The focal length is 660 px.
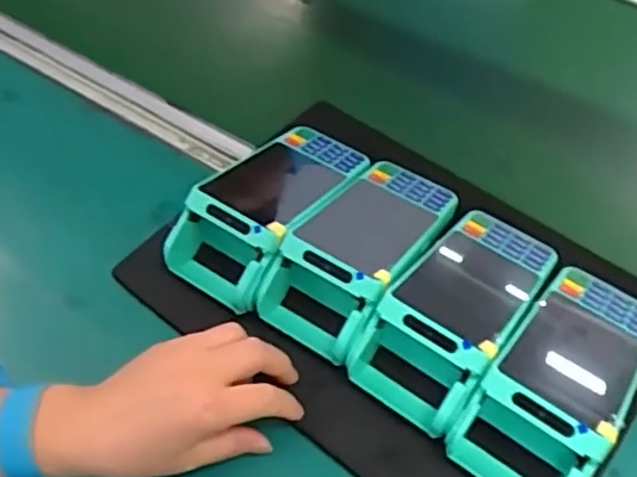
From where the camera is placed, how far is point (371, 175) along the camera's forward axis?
0.52 m

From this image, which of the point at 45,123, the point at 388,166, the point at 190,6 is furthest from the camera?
the point at 190,6

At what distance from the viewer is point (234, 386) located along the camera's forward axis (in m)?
0.39

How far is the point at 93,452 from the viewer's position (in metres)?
0.37

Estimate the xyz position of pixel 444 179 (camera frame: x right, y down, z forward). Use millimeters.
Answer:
(101, -47, 533)

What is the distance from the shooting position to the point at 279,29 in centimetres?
76.1

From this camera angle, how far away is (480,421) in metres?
0.42

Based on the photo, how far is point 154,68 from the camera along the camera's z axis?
38.47 inches

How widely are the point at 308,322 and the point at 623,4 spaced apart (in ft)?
1.86

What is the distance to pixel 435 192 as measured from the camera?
0.52 m

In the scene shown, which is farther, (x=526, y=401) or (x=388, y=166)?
(x=388, y=166)

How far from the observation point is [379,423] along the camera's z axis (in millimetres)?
424

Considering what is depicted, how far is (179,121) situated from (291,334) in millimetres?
243

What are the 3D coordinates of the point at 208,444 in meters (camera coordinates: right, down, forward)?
(-0.066, 0.123, 0.395)

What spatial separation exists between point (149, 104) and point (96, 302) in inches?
7.98

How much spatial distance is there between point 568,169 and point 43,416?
0.51m

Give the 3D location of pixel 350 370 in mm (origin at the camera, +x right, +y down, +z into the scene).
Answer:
(20, 85, 428)

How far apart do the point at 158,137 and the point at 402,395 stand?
31.6cm

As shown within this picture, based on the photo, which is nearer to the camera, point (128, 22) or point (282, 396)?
point (282, 396)

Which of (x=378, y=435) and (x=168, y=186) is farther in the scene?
(x=168, y=186)

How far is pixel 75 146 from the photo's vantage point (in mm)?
609

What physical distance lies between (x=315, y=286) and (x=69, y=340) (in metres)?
0.20

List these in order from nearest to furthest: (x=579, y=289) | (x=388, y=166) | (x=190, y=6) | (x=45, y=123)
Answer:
(x=579, y=289) → (x=388, y=166) → (x=45, y=123) → (x=190, y=6)
